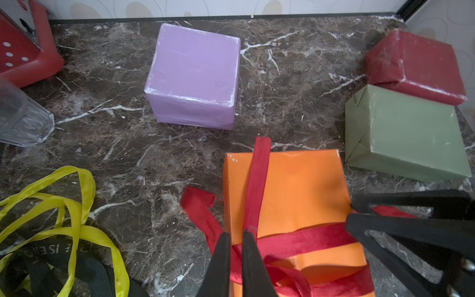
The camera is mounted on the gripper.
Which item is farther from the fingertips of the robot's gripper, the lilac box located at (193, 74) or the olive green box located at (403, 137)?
olive green box

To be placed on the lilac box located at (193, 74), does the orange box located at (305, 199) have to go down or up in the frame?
up

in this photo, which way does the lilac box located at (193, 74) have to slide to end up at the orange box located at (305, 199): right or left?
right

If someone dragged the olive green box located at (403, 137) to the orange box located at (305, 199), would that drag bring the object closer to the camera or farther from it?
closer

